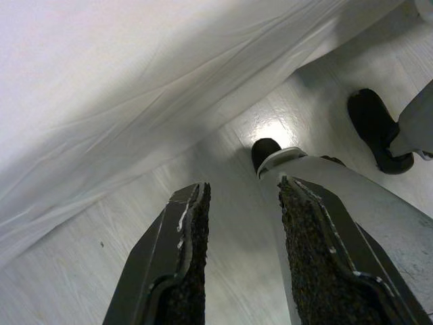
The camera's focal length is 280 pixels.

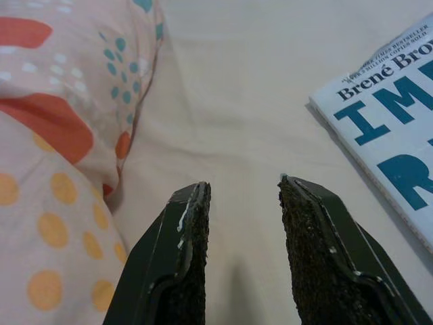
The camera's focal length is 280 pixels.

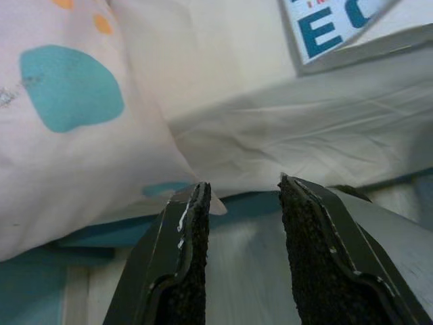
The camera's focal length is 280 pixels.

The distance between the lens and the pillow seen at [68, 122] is 14.6 cm.
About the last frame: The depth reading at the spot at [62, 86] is 14.6 cm.
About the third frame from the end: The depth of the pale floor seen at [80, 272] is 67.5 cm.
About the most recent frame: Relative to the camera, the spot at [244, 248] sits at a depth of 58.0 cm.
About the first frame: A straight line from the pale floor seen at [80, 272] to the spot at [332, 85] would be 73.9 cm long.
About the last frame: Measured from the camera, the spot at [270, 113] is 24.3 cm away.
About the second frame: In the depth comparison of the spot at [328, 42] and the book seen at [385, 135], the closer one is the book seen at [385, 135].
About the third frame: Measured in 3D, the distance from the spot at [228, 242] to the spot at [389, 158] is 39.1 cm.
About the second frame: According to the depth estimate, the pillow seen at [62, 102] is 18.0 cm from the camera.
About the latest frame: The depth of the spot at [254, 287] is 53.2 cm.
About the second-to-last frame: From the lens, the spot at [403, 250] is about 16.0 cm away.
